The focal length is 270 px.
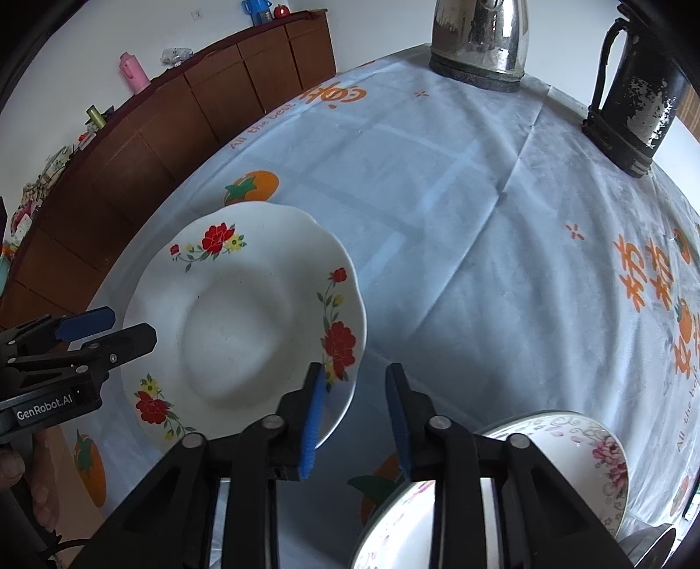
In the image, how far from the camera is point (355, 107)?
0.256 metres

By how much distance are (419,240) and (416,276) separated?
0.028 metres

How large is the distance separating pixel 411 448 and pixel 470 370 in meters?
0.091

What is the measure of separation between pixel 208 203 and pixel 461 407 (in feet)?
0.877

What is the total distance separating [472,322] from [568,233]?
5.16 inches

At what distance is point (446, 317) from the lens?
0.516 ft

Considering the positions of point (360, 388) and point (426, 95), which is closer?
point (360, 388)

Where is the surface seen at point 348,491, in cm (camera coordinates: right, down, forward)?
(-0.2, 10.8, 12.5)

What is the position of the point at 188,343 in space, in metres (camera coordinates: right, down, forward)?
(-0.118, 0.030, 0.166)

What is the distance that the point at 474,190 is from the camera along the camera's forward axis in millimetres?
192

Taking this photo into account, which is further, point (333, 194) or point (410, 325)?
point (333, 194)

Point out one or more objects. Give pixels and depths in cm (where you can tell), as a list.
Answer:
- cloth-covered desk [460,219]: 18.2 cm
- flowered plate [245,324]: 16.6 cm
- floral bowl [582,455]

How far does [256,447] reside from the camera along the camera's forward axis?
0.203 ft

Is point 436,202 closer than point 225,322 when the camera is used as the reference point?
No

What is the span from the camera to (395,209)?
191 mm

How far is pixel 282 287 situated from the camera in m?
0.171

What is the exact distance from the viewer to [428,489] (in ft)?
0.343

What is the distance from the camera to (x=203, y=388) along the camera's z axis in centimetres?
15.3
